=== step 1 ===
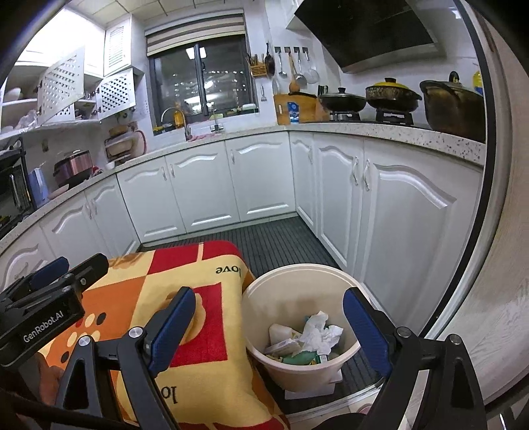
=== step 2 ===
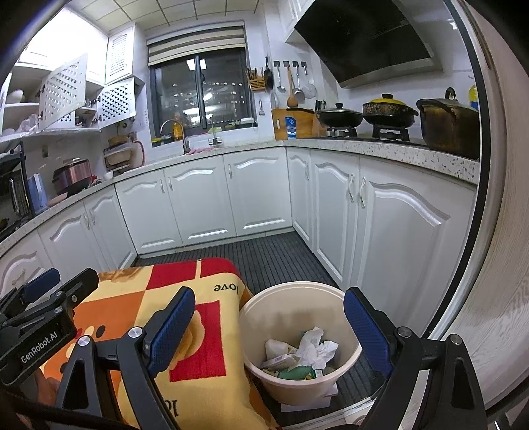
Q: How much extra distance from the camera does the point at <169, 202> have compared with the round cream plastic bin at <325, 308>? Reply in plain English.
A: Taking the round cream plastic bin at <325, 308> as the reference, the point at <169, 202> is farther away by 95.1 cm.
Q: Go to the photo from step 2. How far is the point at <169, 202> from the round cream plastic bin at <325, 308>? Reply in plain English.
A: As the crow flies, the point at <169, 202> to the round cream plastic bin at <325, 308> is 136.9 cm.
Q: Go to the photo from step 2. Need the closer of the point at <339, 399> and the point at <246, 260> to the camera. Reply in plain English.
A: Depth-wise, of the point at <339, 399> and the point at <246, 260>, the nearer is the point at <339, 399>.
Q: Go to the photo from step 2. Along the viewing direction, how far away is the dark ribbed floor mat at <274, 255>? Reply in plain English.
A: The dark ribbed floor mat at <274, 255> has a depth from the camera of 143.2 cm.
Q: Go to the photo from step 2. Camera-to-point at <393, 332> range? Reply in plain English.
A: The scene depth at the point at <393, 332> is 7.2 cm.
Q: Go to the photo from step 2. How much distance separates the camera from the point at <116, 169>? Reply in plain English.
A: From the lens, the point at <116, 169> is about 149.7 cm away.
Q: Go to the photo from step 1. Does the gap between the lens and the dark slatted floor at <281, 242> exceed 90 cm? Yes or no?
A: yes
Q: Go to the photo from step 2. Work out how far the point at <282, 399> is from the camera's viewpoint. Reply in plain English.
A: The estimated depth of the point at <282, 399> from the camera is 37.4 cm.
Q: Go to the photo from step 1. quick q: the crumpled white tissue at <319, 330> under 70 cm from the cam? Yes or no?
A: yes
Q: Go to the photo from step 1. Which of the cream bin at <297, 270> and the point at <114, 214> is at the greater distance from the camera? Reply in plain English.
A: Between the cream bin at <297, 270> and the point at <114, 214>, the one lying at greater depth is the point at <114, 214>.
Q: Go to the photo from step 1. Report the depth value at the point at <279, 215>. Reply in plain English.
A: The point at <279, 215> lies at roughly 167.9 cm from the camera.
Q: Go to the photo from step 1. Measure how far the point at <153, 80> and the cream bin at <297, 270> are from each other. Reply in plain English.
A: The actual distance between the point at <153, 80> and the cream bin at <297, 270> is close to 230.3 cm.
